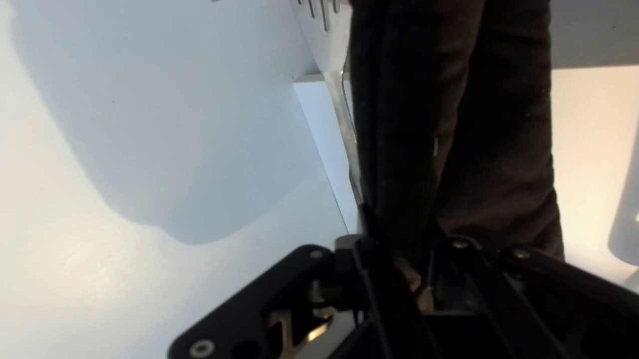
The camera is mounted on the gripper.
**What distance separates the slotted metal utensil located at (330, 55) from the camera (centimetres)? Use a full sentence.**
From the viewpoint of this photo, the slotted metal utensil located at (330, 55) is 23.5 cm away.

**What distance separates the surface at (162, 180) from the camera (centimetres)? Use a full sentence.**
From the viewpoint of this photo, the surface at (162, 180) is 28.2 cm away.

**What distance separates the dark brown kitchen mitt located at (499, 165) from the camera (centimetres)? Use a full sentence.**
From the viewpoint of this photo, the dark brown kitchen mitt located at (499, 165) is 15.3 cm away.

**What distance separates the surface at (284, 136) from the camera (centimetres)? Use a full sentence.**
From the viewpoint of this photo, the surface at (284, 136) is 36.0 cm away.

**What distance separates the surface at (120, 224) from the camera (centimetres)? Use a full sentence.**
From the viewpoint of this photo, the surface at (120, 224) is 26.5 cm away.

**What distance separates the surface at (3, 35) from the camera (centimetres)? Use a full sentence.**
From the viewpoint of this photo, the surface at (3, 35) is 20.7 cm away.

